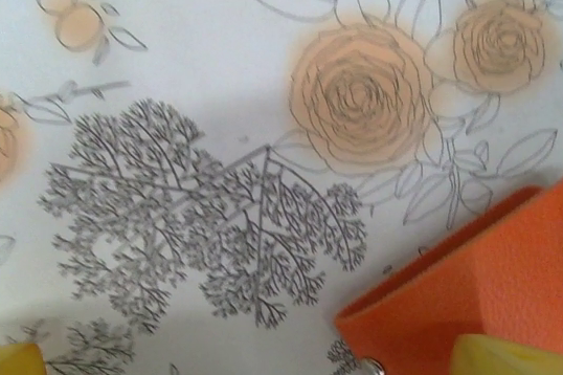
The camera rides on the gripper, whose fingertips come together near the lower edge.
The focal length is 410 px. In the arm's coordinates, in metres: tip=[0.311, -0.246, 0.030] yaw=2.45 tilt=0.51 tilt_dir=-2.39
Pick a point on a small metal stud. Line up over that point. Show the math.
Small metal stud: at (372, 367)
Where the gripper would land: (242, 342)
Gap right in the picture: about 0.032 m
Gap up in the picture: about -0.006 m
Picture right, in the arm's axes = (cos(yaw), sin(yaw)) = (cos(2.45), sin(2.45)) = (-0.770, 0.638)
Picture up, in the arm's axes = (-sin(yaw), cos(yaw)) = (-0.638, -0.770)
Move = gap right * picture right + gap up * picture up = 0.032 * (-0.770, 0.638) + (-0.006) * (-0.638, -0.770) = (-0.021, 0.025) m
New position = tip + move = (0.311, -0.246) + (-0.021, 0.025) = (0.290, -0.221) m
Length of the move = sqrt((-0.021)^2 + 0.025^2) = 0.033 m
Lined up before the move (within 0.02 m)? 0.033 >= 0.02, so no
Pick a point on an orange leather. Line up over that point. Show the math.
Orange leather: at (494, 280)
Where the gripper would land: (242, 342)
Gap right in the picture: about 0.059 m
Gap up in the picture: about 0.016 m
Picture right, in the arm's axes = (cos(yaw), sin(yaw)) = (cos(2.45), sin(2.45)) = (-0.770, 0.638)
Picture up, in the arm's axes = (-sin(yaw), cos(yaw)) = (-0.638, -0.770)
Move = gap right * picture right + gap up * picture up = 0.059 * (-0.770, 0.638) + 0.016 * (-0.638, -0.770) = (-0.056, 0.025) m
New position = tip + move = (0.311, -0.246) + (-0.056, 0.025) = (0.255, -0.221) m
Length of the move = sqrt((-0.056)^2 + 0.025^2) = 0.061 m
Lined up before the move (within 0.02 m)? 0.061 >= 0.02, so no
